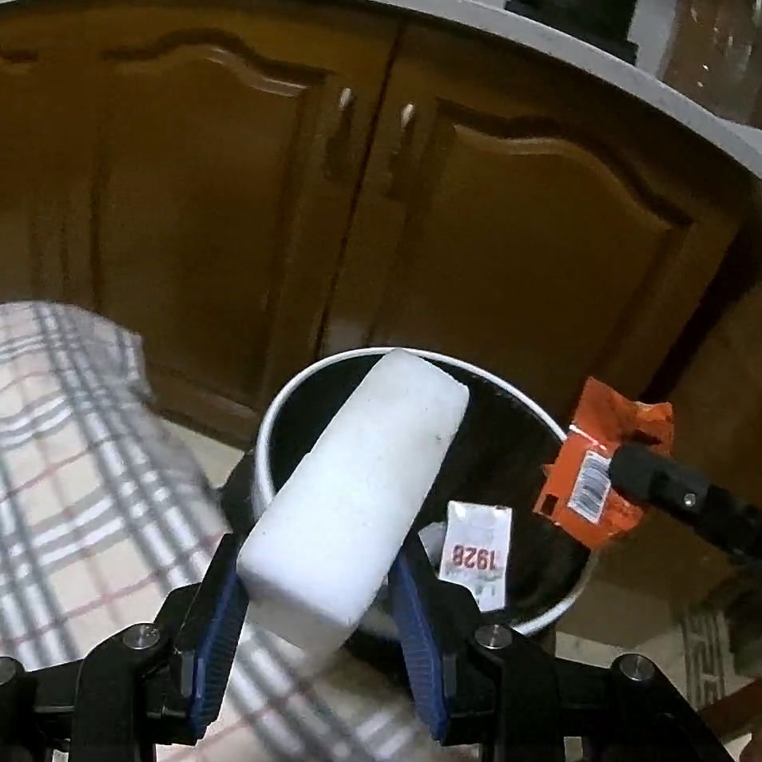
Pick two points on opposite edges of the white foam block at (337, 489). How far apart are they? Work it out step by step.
True size ≈ 2.8 cm
Edges: (297, 466), (408, 530)
Size in the image = √((408 − 297)² + (530 − 466)²) = 128 px
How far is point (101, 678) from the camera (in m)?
0.066
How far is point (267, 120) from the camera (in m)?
0.508
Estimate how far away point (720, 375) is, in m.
0.507
